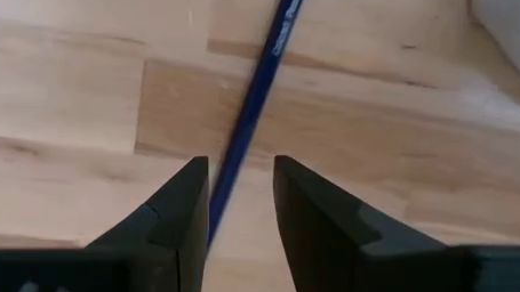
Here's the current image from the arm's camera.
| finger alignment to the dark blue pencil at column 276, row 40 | right by 0.5 in, up by 1.2 in |
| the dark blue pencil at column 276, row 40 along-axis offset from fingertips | 1.5 in |
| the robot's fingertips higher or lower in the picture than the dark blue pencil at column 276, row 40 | lower |
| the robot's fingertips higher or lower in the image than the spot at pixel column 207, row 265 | higher |
